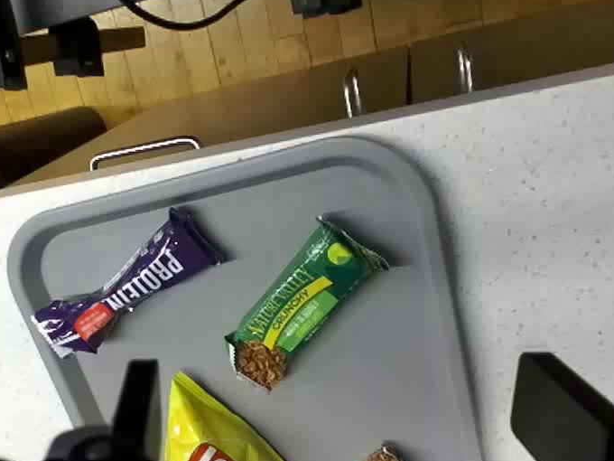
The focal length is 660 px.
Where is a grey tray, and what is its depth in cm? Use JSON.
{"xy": [374, 389], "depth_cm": 46.8}
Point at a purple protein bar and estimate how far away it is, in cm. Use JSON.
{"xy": [177, 253], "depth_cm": 43.9}
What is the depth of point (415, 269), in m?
0.42
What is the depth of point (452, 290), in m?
0.42
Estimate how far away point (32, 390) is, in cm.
55.7
